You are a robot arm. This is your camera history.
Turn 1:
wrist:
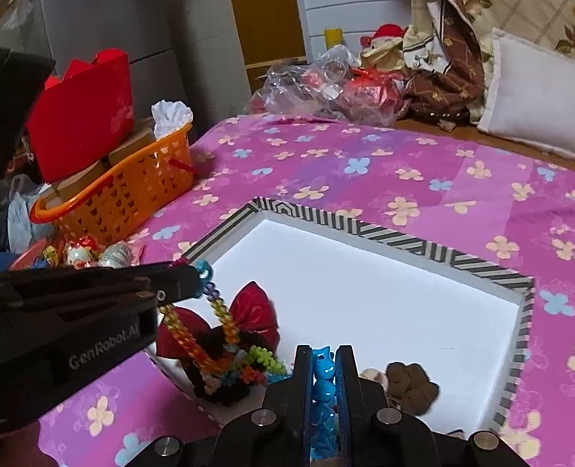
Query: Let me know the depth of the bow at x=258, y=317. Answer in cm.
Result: Close to 26.2 centimetres.
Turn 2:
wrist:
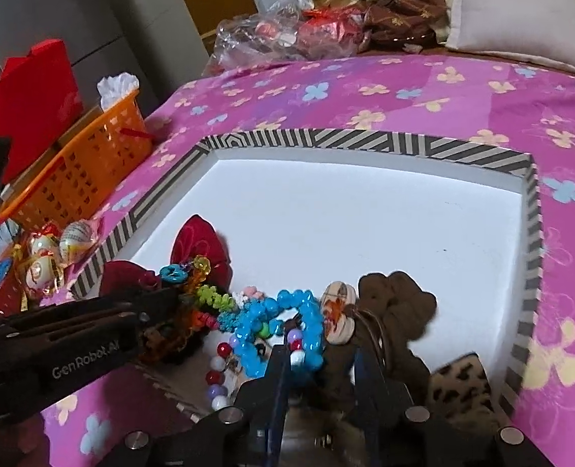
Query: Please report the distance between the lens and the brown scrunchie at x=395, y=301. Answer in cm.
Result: About 14.2 centimetres from the camera.
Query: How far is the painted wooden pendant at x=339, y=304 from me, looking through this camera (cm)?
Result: Around 14.7 centimetres.
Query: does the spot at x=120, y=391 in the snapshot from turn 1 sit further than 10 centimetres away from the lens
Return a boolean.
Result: True
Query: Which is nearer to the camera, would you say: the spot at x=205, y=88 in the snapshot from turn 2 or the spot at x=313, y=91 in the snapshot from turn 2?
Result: Should be the spot at x=313, y=91 in the snapshot from turn 2.
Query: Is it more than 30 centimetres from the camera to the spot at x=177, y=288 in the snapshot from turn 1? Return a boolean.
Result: False
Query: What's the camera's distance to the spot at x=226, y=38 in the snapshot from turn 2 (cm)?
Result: Estimated at 67.5 centimetres.
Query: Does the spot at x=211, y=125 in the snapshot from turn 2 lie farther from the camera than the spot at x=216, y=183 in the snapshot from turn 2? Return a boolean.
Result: True
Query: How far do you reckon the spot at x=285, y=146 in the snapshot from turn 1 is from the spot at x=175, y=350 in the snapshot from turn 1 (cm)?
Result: My estimate is 50.0 centimetres.
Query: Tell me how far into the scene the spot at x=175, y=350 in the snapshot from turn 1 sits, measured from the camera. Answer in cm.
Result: Somewhere near 23.5 centimetres.
